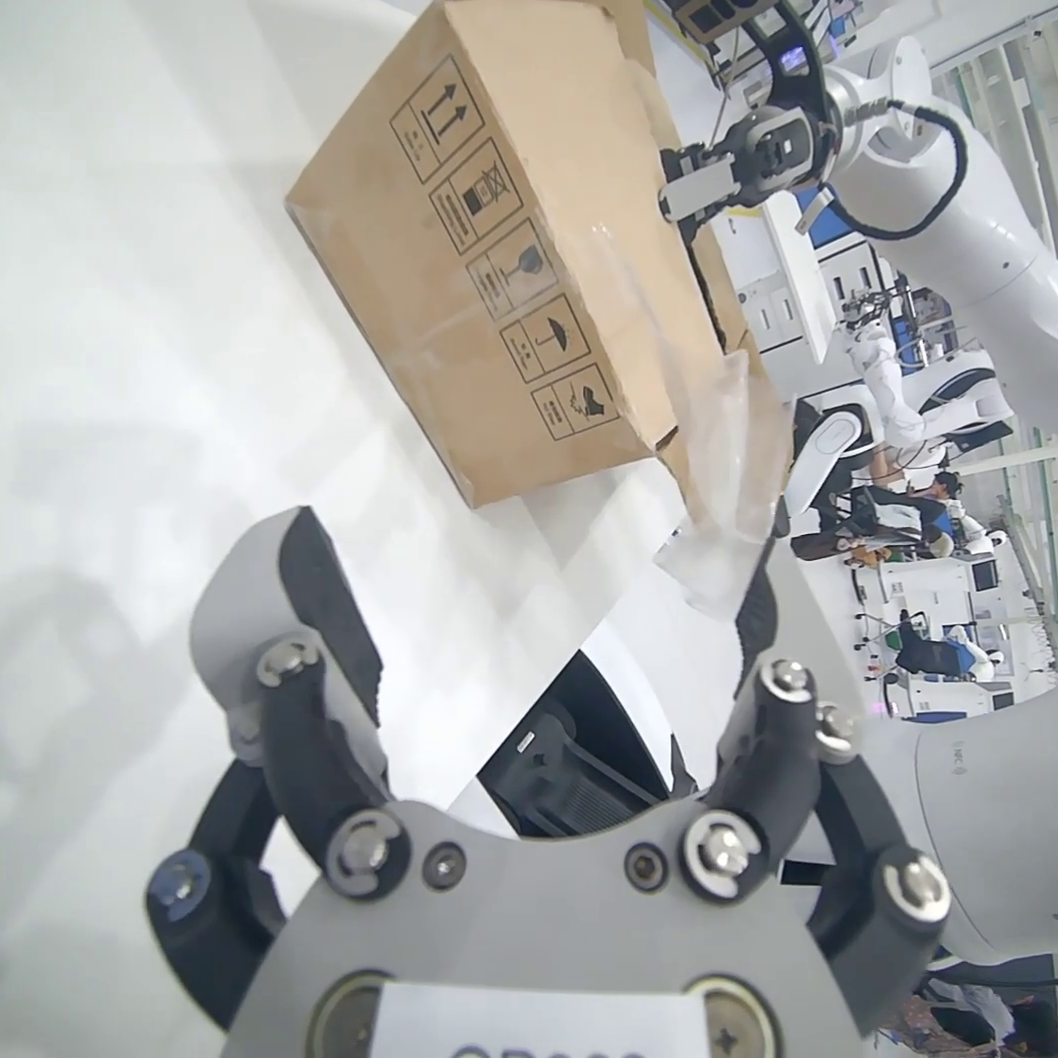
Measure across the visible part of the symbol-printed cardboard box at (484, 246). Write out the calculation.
Physical size ~ 21.2 cm
Opposite edges: (341, 293), (657, 191)
Size in the image = sqrt((657 - 341)**2 + (293 - 191)**2) = 332 px
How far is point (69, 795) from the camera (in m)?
0.169
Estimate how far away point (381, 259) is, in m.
0.285
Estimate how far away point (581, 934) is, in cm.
5.1
